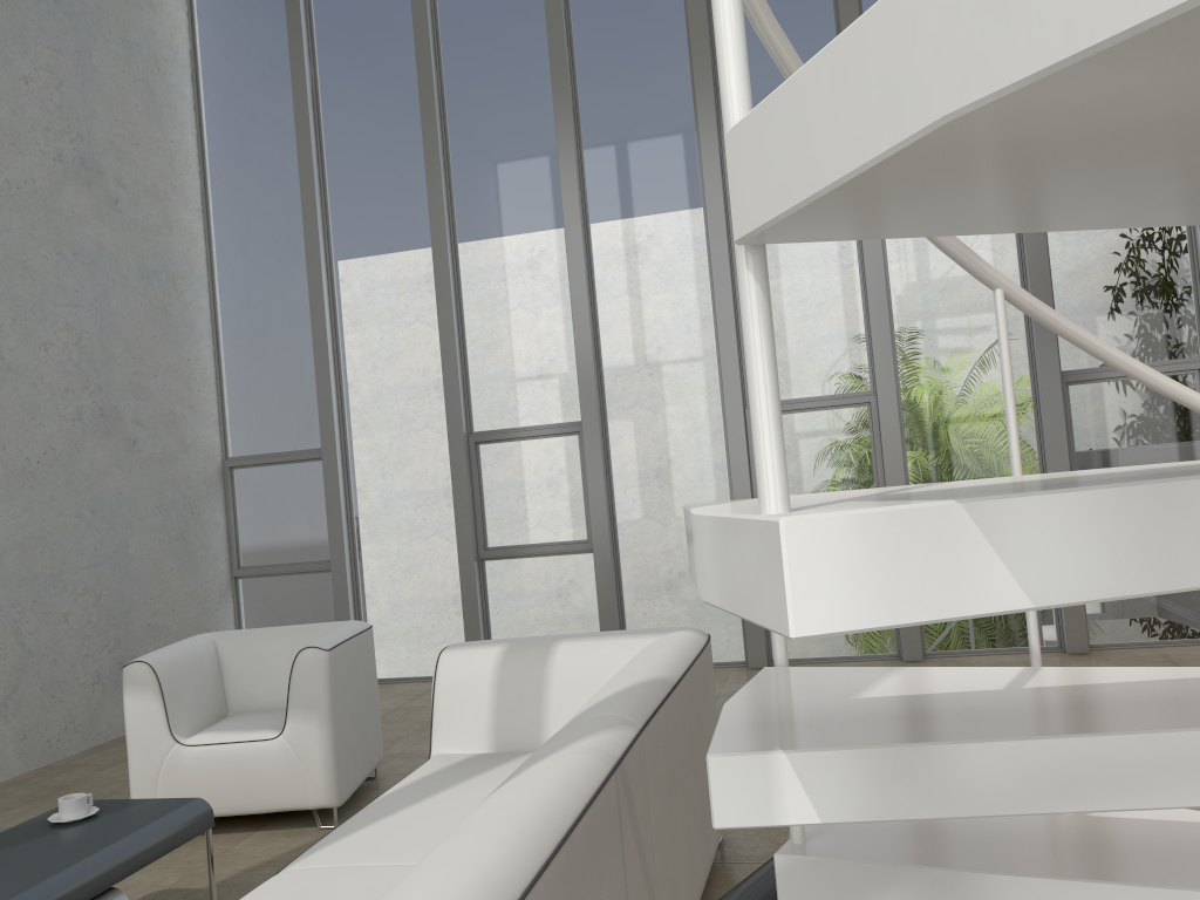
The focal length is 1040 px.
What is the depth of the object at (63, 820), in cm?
301.4
